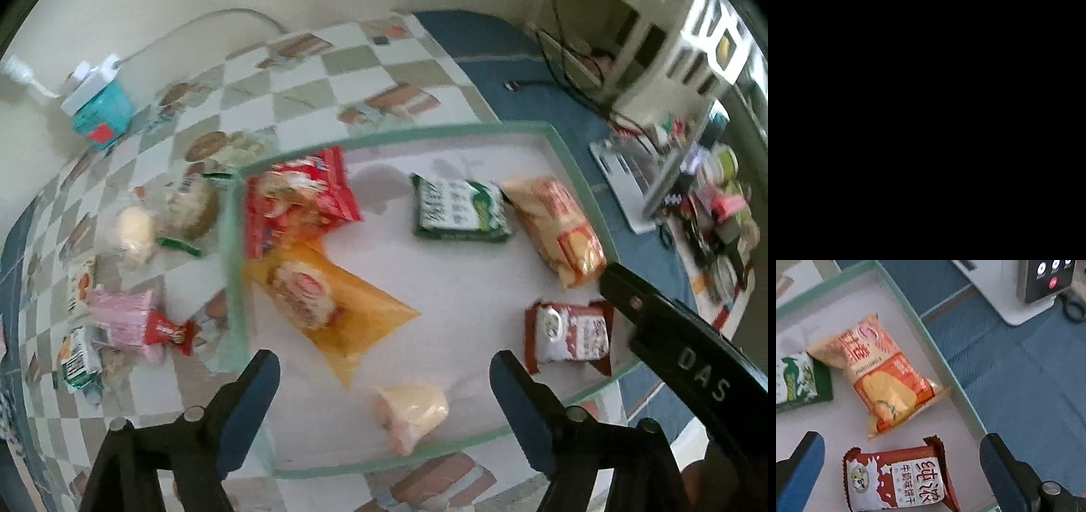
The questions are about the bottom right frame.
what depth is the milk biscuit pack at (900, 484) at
I'd say 6.3 inches.
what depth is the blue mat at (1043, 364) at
I'd say 8.2 inches.
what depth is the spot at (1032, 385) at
I'd say 8.0 inches.
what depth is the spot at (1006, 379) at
I'd say 8.1 inches.
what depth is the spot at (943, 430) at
I'd say 7.6 inches.
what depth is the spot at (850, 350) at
I'd say 6.9 inches.
